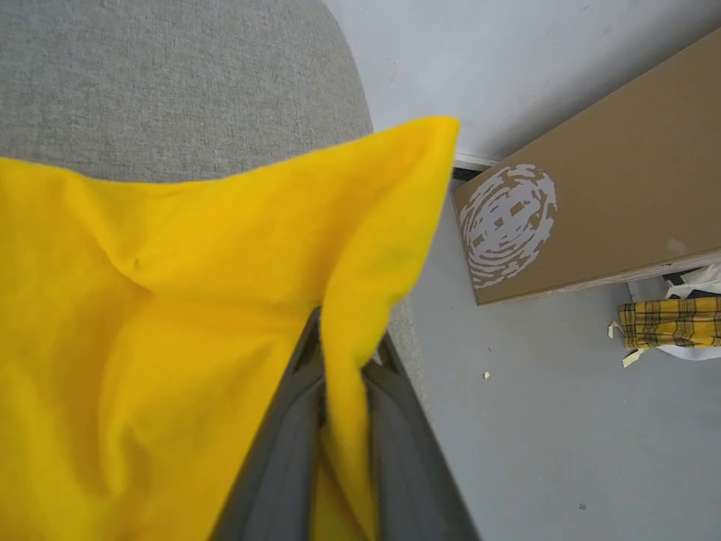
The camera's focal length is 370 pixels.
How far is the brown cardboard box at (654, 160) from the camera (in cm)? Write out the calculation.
Real size ≈ 25.1 cm
Edge pixels: (635, 79), (680, 269)
Size in the image = √((680 - 635)² + (269 - 79)²) = 195 px
Depth = focal length · real size / size in the image = 370 · 25.1 / 195 = 47.6 cm
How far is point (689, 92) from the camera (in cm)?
41.9
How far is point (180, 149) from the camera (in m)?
0.17
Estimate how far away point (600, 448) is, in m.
0.76
